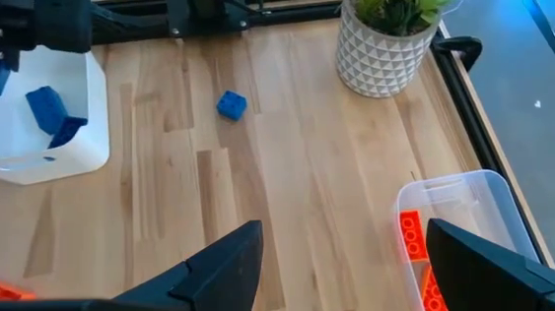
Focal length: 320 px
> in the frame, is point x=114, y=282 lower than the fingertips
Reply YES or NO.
YES.
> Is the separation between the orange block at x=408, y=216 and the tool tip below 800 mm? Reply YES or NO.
YES.
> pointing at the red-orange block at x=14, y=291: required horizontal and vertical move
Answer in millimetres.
354 left, then 192 down
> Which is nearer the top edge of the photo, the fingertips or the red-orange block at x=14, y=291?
The fingertips.
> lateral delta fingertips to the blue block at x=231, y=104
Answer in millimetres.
139 left
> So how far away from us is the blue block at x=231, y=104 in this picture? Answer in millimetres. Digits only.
474
